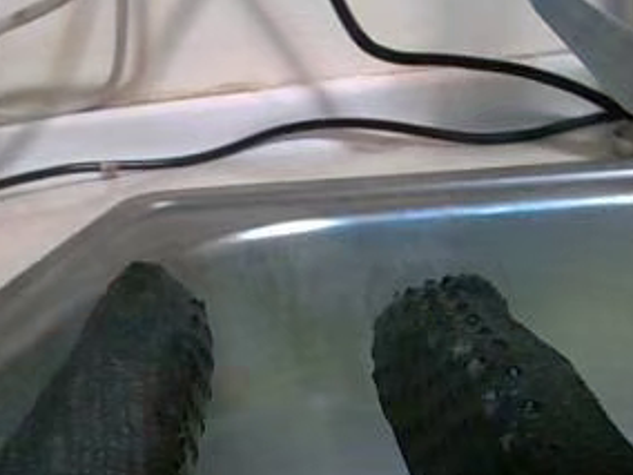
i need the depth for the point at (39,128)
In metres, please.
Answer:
0.548
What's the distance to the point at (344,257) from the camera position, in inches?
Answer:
15.6
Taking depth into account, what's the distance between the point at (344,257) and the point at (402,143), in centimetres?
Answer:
10.1
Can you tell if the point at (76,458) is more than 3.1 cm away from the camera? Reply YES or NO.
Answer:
YES
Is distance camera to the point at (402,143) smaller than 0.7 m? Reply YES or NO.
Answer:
YES
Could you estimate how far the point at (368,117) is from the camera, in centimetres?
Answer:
47.6
